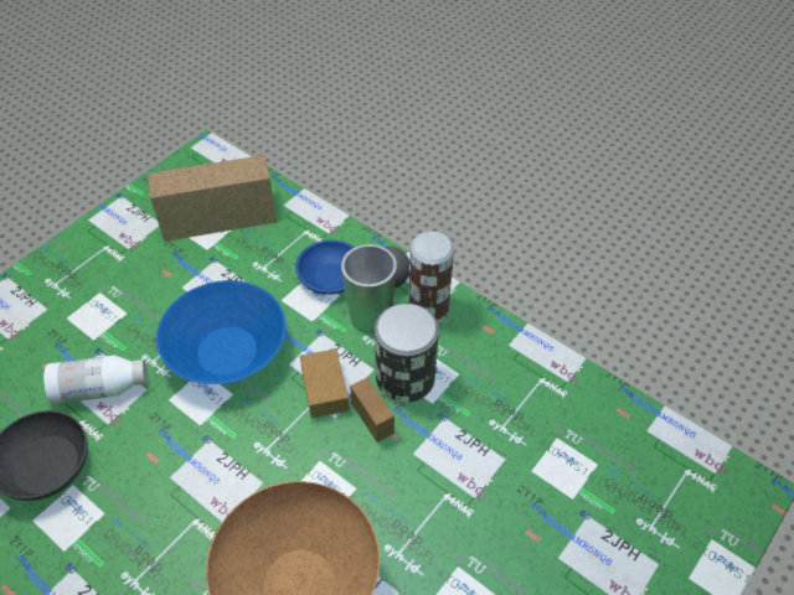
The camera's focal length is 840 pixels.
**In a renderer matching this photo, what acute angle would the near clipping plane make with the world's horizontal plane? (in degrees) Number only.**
38

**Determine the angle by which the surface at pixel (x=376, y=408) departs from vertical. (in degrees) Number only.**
89

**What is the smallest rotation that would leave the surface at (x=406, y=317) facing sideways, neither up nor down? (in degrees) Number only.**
90

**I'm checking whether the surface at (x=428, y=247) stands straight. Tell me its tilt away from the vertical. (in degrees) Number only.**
90

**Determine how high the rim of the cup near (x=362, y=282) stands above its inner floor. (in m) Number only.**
0.102

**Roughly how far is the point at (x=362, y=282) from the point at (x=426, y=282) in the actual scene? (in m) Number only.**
0.104

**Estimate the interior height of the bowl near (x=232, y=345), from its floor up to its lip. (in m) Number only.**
0.045

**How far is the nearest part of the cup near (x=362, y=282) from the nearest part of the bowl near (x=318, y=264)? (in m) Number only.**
0.014

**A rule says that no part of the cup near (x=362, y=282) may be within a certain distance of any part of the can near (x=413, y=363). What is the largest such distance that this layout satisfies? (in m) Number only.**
0.035

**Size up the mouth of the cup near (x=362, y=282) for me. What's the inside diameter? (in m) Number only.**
0.061

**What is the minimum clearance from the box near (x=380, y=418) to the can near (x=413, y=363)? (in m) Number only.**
0.015

